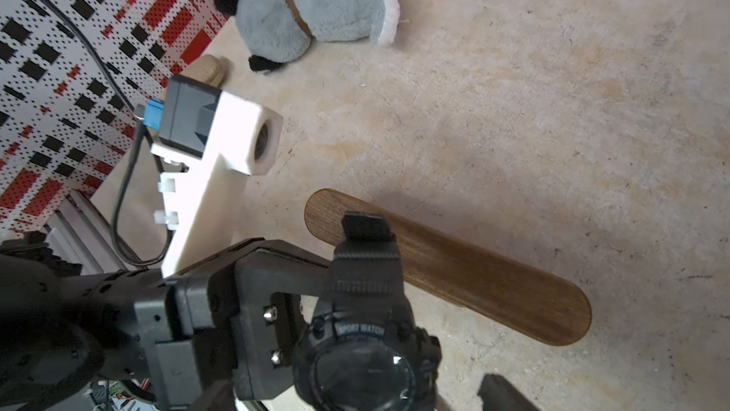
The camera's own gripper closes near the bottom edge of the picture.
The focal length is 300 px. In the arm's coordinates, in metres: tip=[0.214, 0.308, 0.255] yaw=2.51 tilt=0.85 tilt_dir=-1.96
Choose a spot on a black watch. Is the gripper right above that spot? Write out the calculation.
Black watch: at (364, 371)
Where the gripper would land: (361, 400)
Offset right in the picture: about 0.001 m
Offset up in the picture: about 0.008 m
Picture right, in the arm's axes = (cos(yaw), sin(yaw)) = (cos(2.51), sin(2.51)) = (-0.807, 0.590)
Picture up, in the arm's axes = (-sin(yaw), cos(yaw)) = (-0.590, -0.807)
Move = offset right * picture right + offset up * picture up = 0.001 * (-0.807, 0.590) + 0.008 * (-0.590, -0.807) = (-0.006, -0.006) m
New position = tip + move = (0.214, 0.308) + (-0.006, -0.006) = (0.208, 0.302) m
Length of the move = sqrt((-0.006)^2 + (-0.006)^2) = 0.008 m
Lined up (within 0.02 m)? 0.008 < 0.02, so yes
